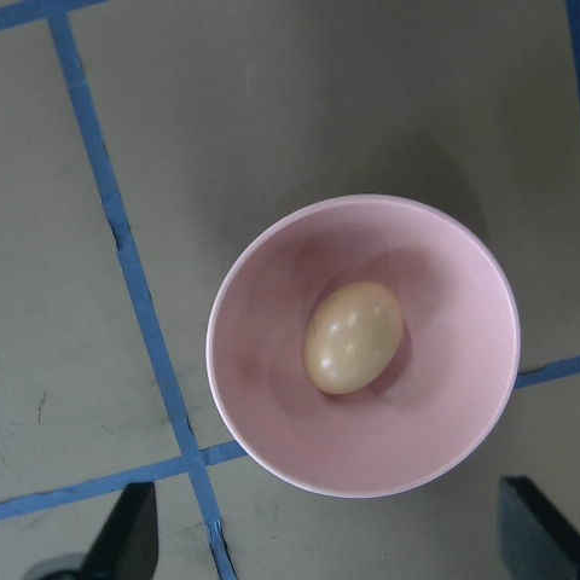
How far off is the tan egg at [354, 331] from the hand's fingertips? 113mm
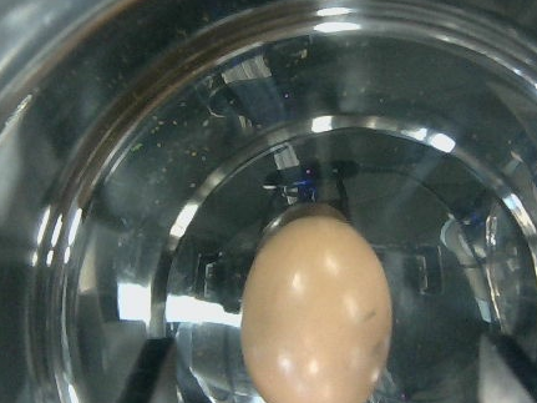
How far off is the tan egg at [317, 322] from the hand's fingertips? 20mm
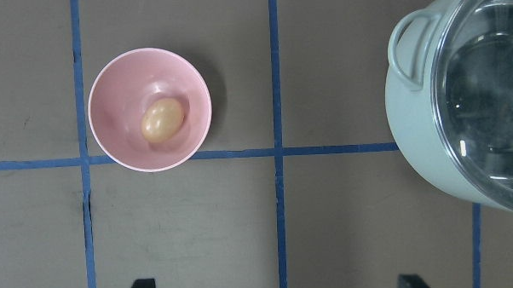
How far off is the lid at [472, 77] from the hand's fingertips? 387mm
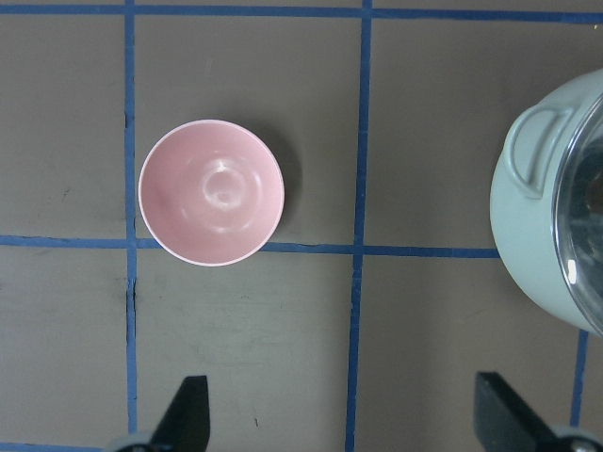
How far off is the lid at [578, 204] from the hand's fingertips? 351mm
